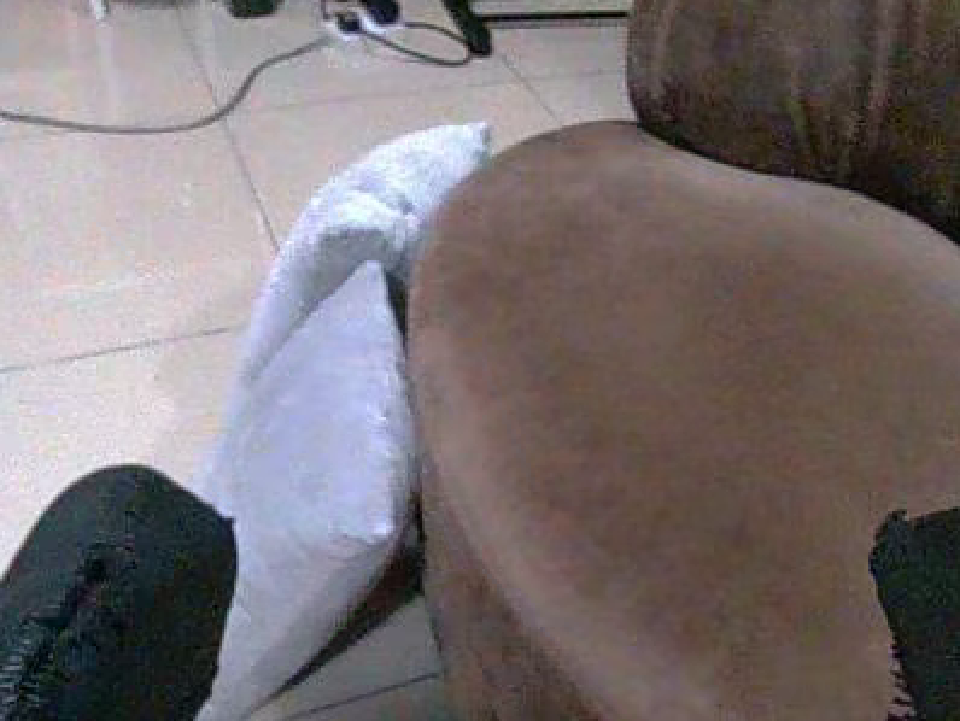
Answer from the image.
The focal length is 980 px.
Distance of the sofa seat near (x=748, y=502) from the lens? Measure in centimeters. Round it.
about 58 centimeters

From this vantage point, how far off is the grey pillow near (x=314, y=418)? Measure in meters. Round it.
about 0.71 meters

